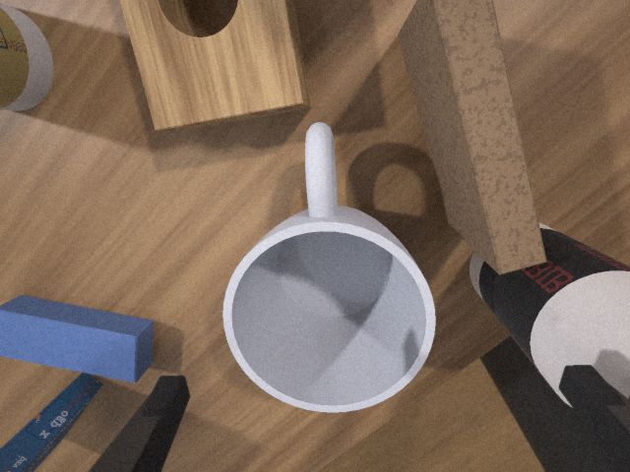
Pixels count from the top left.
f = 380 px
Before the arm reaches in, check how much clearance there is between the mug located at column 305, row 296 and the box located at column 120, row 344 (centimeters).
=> 7.4
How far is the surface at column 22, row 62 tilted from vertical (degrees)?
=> 0
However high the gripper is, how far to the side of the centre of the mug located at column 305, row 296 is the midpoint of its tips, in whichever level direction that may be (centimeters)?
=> 1.7
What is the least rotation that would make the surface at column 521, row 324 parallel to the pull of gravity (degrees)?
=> 0
